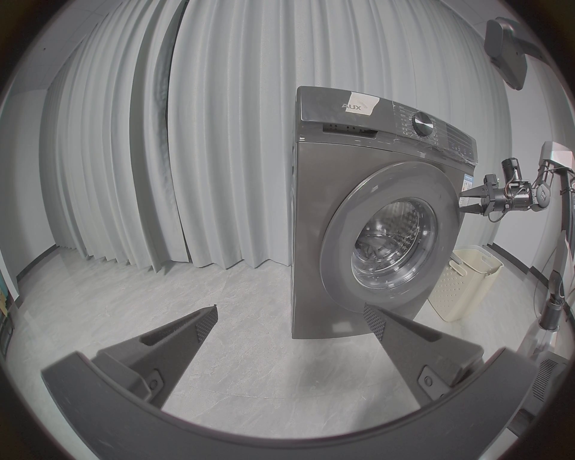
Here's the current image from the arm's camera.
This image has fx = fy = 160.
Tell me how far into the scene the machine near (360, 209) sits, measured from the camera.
about 32.0 cm
